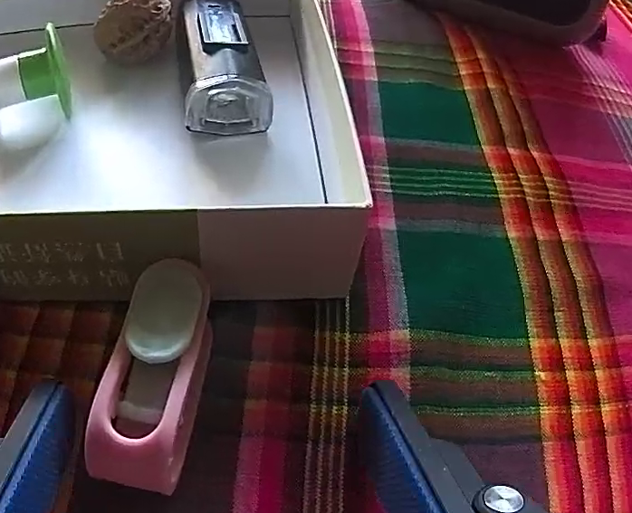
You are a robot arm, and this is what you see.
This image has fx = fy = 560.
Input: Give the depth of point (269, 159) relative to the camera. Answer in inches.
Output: Roughly 6.7 inches
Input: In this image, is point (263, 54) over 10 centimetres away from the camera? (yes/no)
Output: Yes
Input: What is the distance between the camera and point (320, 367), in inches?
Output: Roughly 5.2 inches
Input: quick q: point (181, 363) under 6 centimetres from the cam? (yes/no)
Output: No
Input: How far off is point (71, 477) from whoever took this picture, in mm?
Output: Roughly 108 millimetres
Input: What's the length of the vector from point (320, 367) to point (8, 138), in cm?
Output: Roughly 13.0 centimetres
